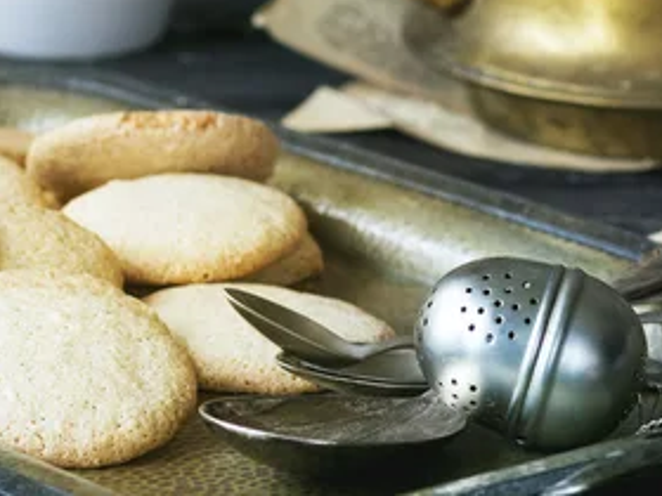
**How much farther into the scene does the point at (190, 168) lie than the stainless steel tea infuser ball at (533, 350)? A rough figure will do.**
5 inches

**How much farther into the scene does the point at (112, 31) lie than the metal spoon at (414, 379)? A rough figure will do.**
12 inches

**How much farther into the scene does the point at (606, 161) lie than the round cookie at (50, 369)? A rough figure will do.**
9 inches

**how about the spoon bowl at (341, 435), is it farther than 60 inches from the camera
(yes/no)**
No

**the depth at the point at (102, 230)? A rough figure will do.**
36 inches

